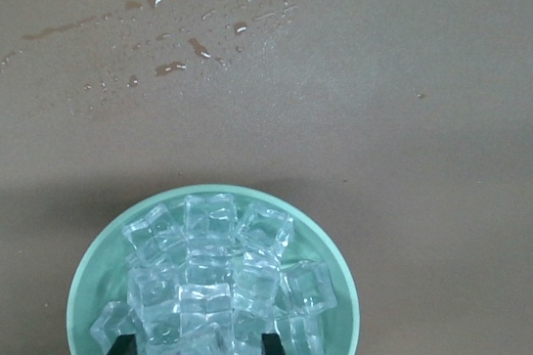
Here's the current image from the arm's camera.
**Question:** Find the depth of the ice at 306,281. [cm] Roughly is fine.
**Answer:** Roughly 18 cm

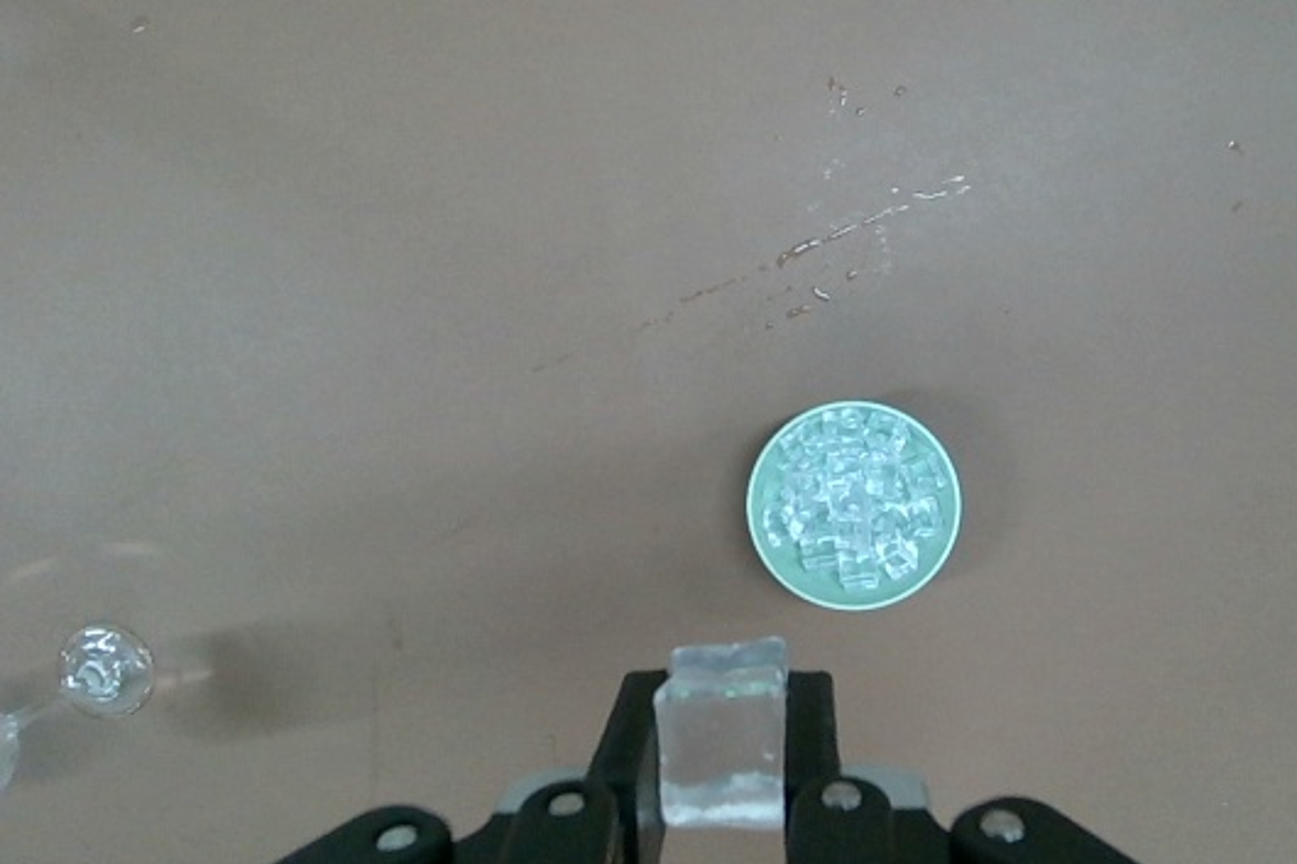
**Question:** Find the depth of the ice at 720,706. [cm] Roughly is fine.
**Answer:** Roughly 15 cm

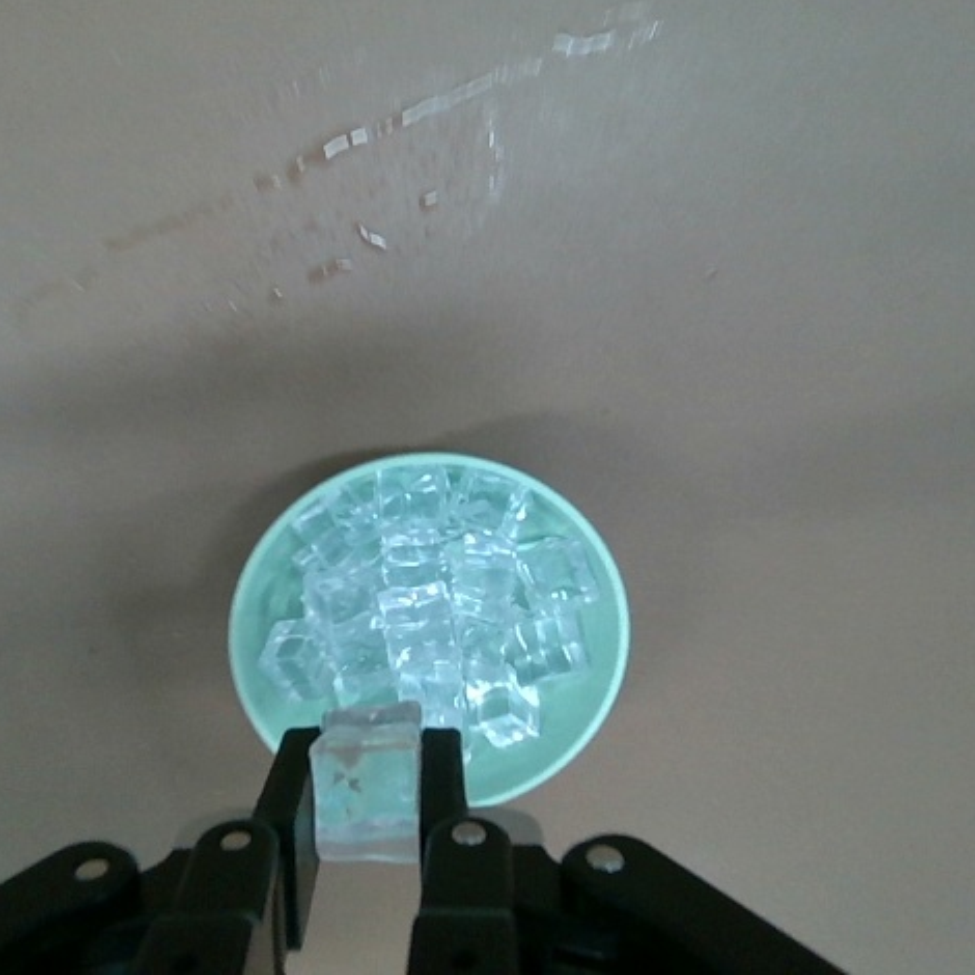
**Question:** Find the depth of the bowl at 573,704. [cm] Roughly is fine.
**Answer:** Roughly 28 cm

